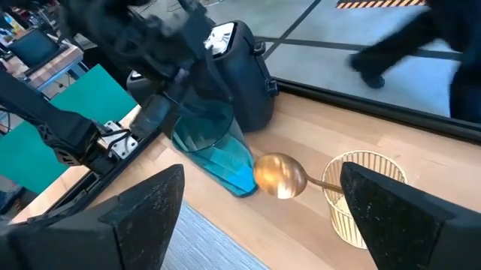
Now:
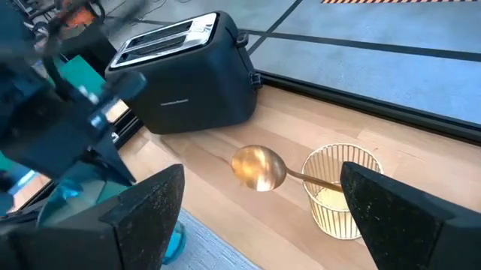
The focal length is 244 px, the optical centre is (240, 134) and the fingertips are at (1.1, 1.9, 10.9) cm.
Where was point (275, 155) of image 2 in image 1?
[295, 162]
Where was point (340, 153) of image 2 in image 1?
[360, 160]
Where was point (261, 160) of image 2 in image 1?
[282, 167]
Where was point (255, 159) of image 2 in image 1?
[275, 166]
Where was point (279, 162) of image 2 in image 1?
[300, 169]
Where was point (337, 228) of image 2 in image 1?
[357, 237]
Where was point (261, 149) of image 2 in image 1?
[281, 156]
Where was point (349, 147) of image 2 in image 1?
[370, 154]
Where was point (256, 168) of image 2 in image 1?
[277, 175]
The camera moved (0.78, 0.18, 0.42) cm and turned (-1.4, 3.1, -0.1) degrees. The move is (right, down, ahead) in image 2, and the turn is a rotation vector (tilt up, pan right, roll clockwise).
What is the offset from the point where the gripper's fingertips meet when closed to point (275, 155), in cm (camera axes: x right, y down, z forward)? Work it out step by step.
In image 1: (295, 162)
Lens distortion: small
Without the rotation = (295, 162) rotated by (1.4, -3.1, 0.1) degrees = (281, 156)
Shift in x = 281 - 275 = 6 px, too small to triangulate
Depth by eye: about 24.4 cm
Right of the camera = (x - centre x) * depth / focal length = (275 - 240) * 24.4 / 244 = 3.5 cm
Down from the camera = (y - centre y) * depth / focal length = (155 - 134) * 24.4 / 244 = 2.1 cm
Offset = (right, down, depth) - fingertips = (3.5, 2.1, 24.4) - (1.1, 1.9, 10.9) = (2.4, 0.2, 13.5) cm
Between the fingers? no
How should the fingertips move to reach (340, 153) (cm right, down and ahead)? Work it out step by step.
In image 1: (360, 160)
Lens distortion: small
Without the rotation = (360, 160) rotated by (1.4, -3.1, 0.1) degrees = (344, 154)
Shift in x = 344 - 340 = 4 px, too small to triangulate
Depth by eye: about 29.8 cm
Right of the camera = (x - centre x) * depth / focal length = (340 - 240) * 29.8 / 244 = 12.2 cm
Down from the camera = (y - centre y) * depth / focal length = (153 - 134) * 29.8 / 244 = 2.3 cm
Offset = (right, down, depth) - fingertips = (12.2, 2.3, 29.8) - (1.1, 1.9, 10.9) = (11.1, 0.4, 18.9) cm
Between the fingers? no
